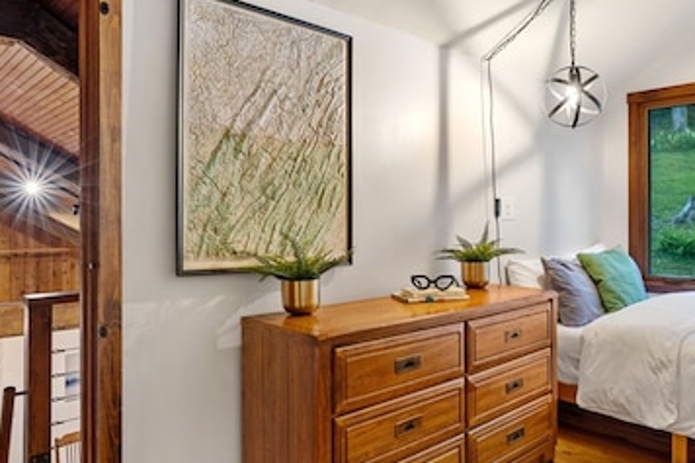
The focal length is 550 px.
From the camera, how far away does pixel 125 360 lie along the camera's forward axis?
1874mm

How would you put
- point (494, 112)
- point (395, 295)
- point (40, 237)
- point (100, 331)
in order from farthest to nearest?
point (40, 237)
point (494, 112)
point (395, 295)
point (100, 331)

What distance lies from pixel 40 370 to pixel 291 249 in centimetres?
118

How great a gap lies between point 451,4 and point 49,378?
8.06ft

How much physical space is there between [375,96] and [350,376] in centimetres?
136

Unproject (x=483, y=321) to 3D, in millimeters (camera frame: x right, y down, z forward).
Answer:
(570, 373, 2274)

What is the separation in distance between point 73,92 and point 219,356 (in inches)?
88.8

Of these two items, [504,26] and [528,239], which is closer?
[504,26]

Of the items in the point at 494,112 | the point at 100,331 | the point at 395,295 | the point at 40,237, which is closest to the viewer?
the point at 100,331

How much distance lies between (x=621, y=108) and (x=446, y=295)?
2788 mm

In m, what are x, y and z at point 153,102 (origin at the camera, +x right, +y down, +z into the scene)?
(-0.66, -0.44, 1.92)

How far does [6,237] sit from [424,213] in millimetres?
6647

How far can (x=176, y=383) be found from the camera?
1.97 metres

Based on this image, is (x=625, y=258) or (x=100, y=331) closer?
(x=100, y=331)

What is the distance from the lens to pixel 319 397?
1729 millimetres

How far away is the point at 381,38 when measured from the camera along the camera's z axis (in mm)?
2612

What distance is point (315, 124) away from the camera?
7.60 ft

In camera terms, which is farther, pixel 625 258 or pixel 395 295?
pixel 625 258

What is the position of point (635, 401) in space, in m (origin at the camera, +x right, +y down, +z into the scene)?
(1.41, 0.83, 2.63)

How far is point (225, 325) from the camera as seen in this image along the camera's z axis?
2.10 m

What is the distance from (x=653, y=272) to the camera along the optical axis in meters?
4.15

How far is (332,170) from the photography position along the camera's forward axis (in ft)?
7.84

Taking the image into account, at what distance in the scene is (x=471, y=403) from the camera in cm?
222
